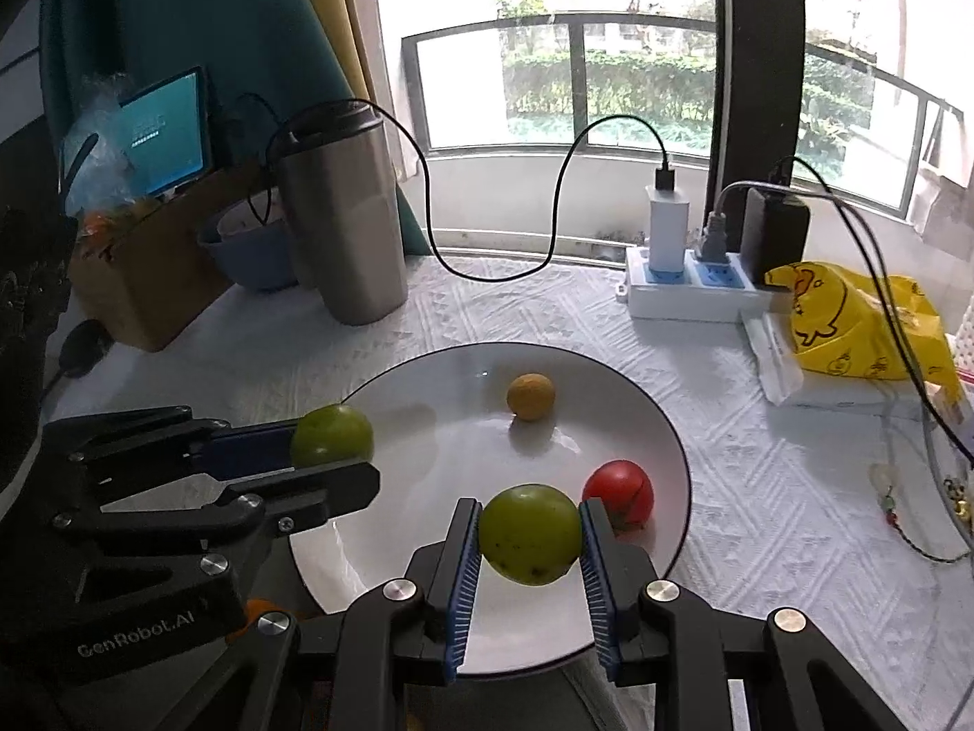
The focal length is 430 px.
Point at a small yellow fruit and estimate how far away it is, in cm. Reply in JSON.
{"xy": [532, 393], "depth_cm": 21.7}
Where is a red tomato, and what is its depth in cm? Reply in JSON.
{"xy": [624, 487], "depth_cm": 16.0}
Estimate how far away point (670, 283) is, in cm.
28.2
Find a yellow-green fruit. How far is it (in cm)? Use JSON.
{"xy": [528, 534], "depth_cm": 10.5}
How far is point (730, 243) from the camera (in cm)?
31.2
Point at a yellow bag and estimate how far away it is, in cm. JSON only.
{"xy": [839, 325], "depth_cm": 19.4}
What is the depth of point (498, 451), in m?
0.214
